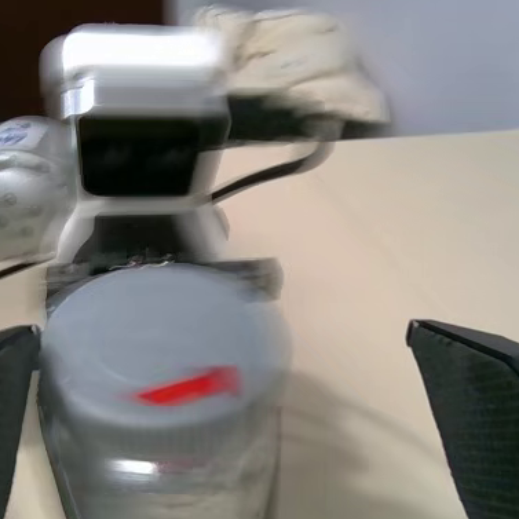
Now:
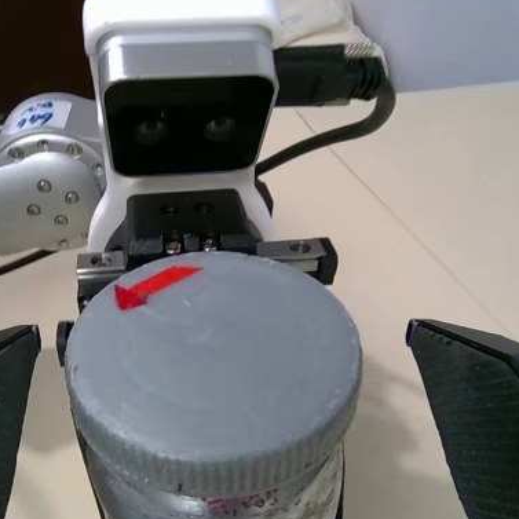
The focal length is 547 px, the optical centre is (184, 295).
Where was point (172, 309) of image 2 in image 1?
moved
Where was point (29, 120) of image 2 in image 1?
[4, 139]
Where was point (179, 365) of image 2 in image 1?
moved
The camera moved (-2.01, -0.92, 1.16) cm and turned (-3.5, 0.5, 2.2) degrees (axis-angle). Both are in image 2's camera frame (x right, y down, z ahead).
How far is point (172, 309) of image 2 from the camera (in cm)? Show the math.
Same point in image 1: it moved, so can't triangulate
Depth: about 8.7 cm
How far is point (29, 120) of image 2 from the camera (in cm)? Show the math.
Same point in image 1: (4, 139)
Lens distortion: small
With the camera's turn undone = (4, 139) rotated by (3.5, -0.5, -2.2) degrees = (-11, 109)
Shift in x = -11 - 29 = -40 px
Pixels from centre = -11 - 184 = -195 px
Depth = (focal length * move right - pixels from centre * move ahead) / shift = (547 * (-2.01) - (-195) * 1.16) / (-40) = (-1099.47 - (-226.2)) / (-40) = -873.27 / (-40) = 21.8 cm
